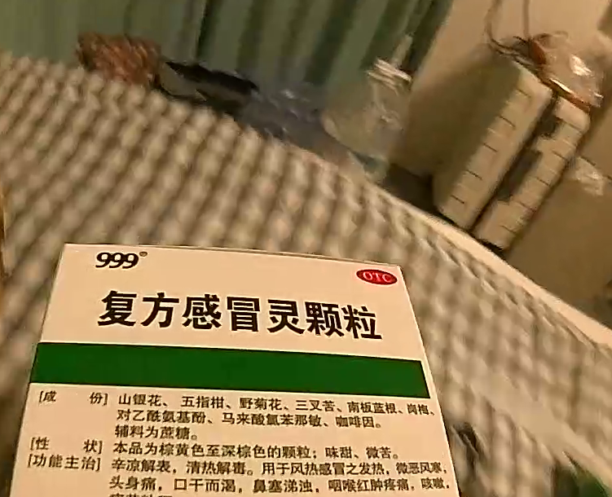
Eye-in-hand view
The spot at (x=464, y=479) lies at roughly 7.9 inches from the camera.
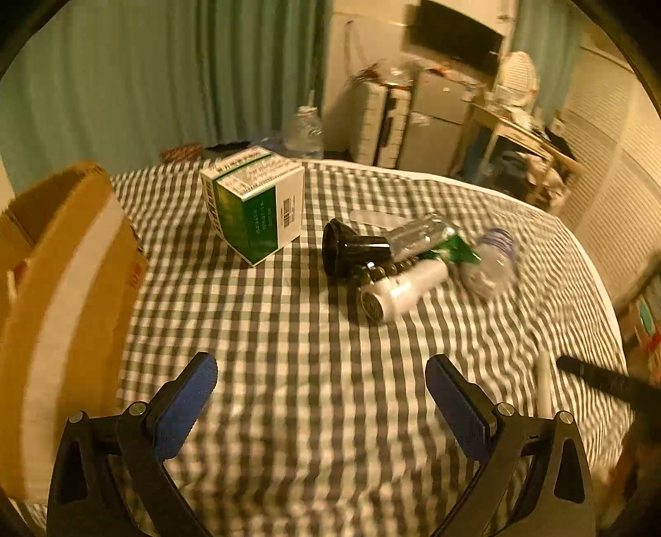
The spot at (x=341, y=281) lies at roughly 10.1 inches from the camera.
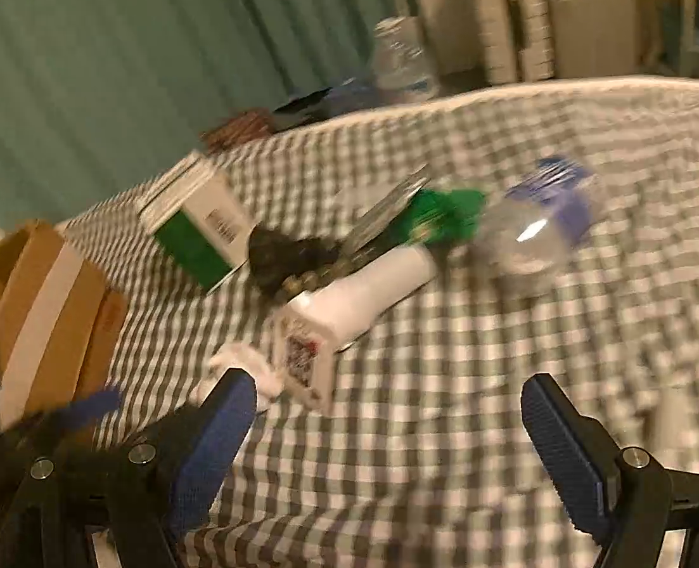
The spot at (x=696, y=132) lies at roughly 8.7 inches from the camera.
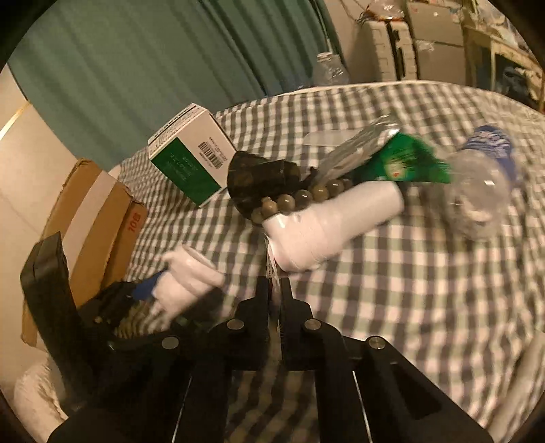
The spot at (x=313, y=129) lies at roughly 8.8 inches from the camera.
